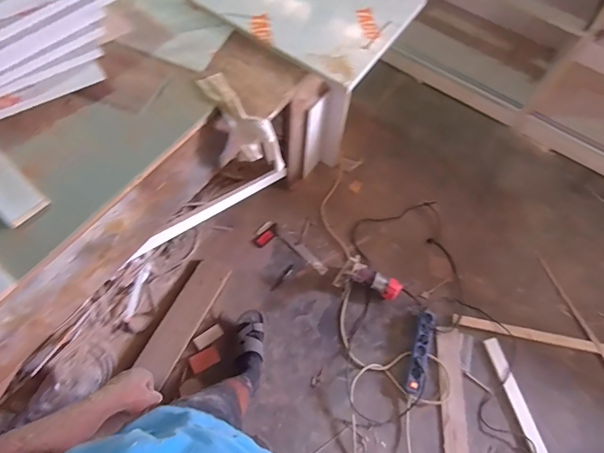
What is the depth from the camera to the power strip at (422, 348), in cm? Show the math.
Edges: (428, 311), (412, 395)
True size across the view ~ 31.7 cm
Size in pixels = sqrt((428 - 412)**2 + (395 - 311)**2) = 86 px
Focal length ~ 370 px
Depth = focal length * true size / size in pixels = 370 * 31.7 / 86 = 136.4 cm
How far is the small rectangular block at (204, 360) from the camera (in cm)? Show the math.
Edges: (190, 367), (218, 352)
True size across the view ~ 12.0 cm
Size in pixels = sqrt((218 - 190)**2 + (367 - 352)**2) = 32 px
Depth = focal length * true size / size in pixels = 370 * 12.0 / 32 = 138.8 cm
